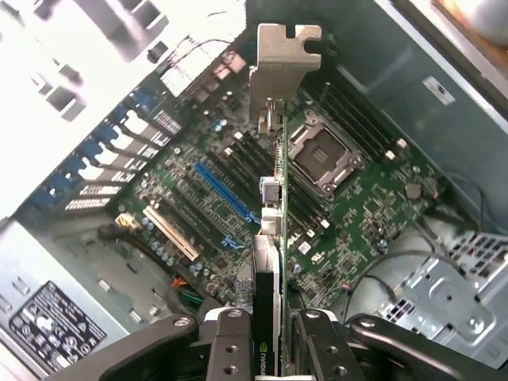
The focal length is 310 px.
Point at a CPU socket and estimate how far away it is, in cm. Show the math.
Position in the image: (323, 155)
Edge pixels: (297, 130), (346, 178)
Size in the image = √((346 - 297)² + (178 - 130)²) = 69 px
Actual size ≈ 8.4 cm
Depth = focal length × actual size / size in the image = 310 × 8.4 / 69 = 37.7 cm
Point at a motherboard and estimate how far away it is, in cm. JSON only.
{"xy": [193, 206], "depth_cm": 38.4}
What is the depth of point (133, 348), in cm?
8.3
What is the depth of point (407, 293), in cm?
32.1
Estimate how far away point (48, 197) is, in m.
0.276
